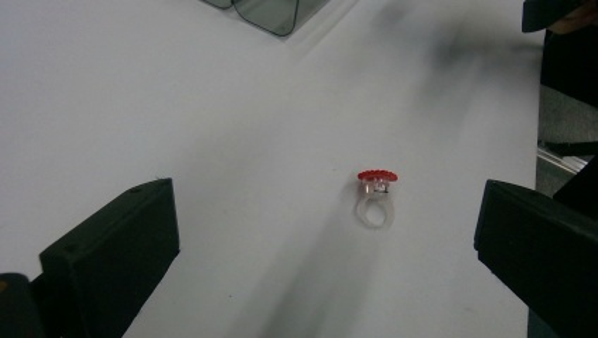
The range from the camera to point (274, 103) is 0.223 m.
The range from the camera to point (121, 279) is 0.064 m.
The estimated depth of point (188, 285) from the camera is 0.149 m.
